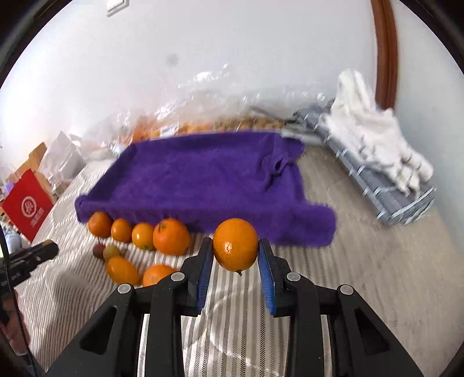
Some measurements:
Out of the small red fruit at (98, 250) and the orange at (235, 244), which one is the farther away? the small red fruit
Find the distance between the purple towel at (202, 182) and the camera. 272 mm
How wide does the hand have to open to take the orange at (235, 244)? 29 mm
